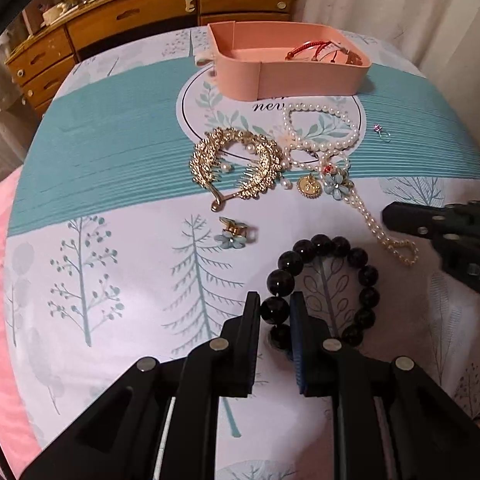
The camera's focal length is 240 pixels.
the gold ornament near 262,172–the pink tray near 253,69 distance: 10.2cm
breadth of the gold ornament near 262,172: 7.4cm
